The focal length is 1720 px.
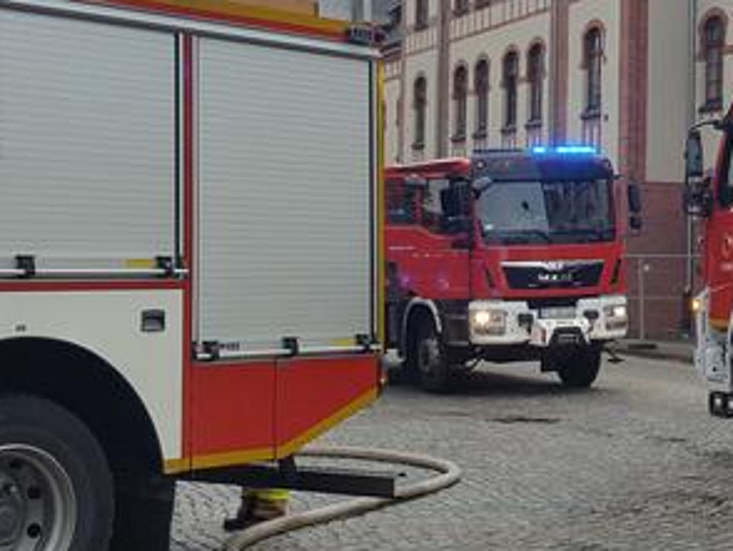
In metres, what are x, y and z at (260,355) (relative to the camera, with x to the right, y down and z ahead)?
(-0.45, 0.34, 7.54)

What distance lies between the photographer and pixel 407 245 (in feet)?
65.2

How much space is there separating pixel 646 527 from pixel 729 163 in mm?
3948

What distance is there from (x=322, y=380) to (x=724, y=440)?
705 centimetres

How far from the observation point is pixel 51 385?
715 cm

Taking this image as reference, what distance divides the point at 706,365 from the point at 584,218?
6578 mm

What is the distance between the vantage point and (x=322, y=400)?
25.6 feet

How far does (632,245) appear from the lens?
3251 cm

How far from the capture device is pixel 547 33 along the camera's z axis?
36.5 meters

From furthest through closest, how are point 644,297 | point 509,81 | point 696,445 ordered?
point 509,81
point 644,297
point 696,445

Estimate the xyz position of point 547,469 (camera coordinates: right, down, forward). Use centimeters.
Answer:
(128, 138, 1217)

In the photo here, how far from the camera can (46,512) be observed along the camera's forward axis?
6.96 meters

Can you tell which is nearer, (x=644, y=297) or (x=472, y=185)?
(x=472, y=185)

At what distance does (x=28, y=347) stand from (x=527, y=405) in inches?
443

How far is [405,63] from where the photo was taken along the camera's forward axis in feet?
151

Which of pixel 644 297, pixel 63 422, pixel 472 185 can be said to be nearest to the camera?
pixel 63 422

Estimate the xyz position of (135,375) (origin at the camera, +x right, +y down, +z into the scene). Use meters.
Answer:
(-0.92, 0.40, 7.08)

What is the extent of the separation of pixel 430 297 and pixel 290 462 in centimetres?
1164

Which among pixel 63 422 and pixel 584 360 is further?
pixel 584 360

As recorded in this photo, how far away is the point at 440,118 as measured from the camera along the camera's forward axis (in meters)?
43.2

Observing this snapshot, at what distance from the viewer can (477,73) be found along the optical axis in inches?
1611

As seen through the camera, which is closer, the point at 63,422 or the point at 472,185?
the point at 63,422

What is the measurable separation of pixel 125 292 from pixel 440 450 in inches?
267
